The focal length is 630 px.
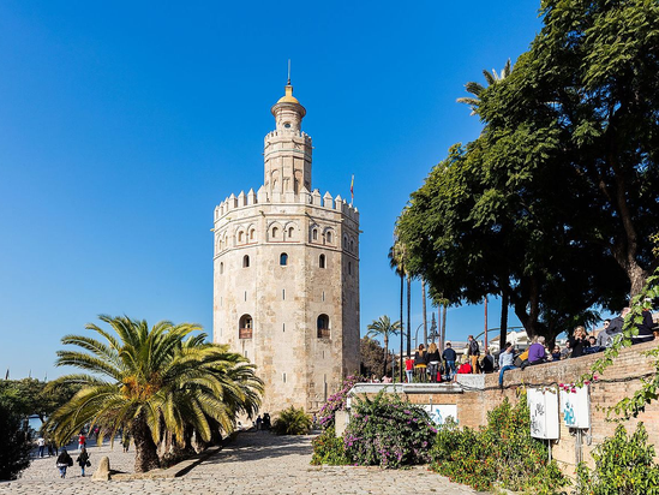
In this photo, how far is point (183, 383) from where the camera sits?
1732 cm

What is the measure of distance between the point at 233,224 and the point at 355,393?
2571cm

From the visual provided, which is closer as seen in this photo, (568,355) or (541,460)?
(541,460)

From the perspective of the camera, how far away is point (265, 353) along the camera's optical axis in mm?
36532

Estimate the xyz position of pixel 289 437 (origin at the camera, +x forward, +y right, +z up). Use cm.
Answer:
(2846, -180, -864)

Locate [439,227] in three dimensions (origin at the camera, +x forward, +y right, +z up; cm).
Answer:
(1999, 351, 63)

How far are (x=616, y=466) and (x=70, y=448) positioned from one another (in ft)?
150

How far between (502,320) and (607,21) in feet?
38.2

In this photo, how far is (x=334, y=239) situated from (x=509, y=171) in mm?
24140

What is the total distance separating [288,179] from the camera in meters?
40.2

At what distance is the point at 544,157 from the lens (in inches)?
610

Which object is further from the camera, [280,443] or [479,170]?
[280,443]

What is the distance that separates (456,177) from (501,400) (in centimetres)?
807

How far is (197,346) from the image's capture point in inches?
841

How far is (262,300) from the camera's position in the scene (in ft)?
122

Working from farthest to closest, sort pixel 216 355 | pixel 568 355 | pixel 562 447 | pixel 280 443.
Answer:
pixel 280 443, pixel 216 355, pixel 568 355, pixel 562 447

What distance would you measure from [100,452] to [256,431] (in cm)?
1075

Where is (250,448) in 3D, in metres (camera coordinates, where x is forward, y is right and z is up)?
(22.25, -2.82, -7.15)

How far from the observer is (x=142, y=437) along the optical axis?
53.3 ft

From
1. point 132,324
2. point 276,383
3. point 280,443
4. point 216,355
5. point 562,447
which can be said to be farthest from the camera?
point 276,383

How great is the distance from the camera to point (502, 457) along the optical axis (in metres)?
11.0

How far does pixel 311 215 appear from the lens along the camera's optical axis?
1545 inches
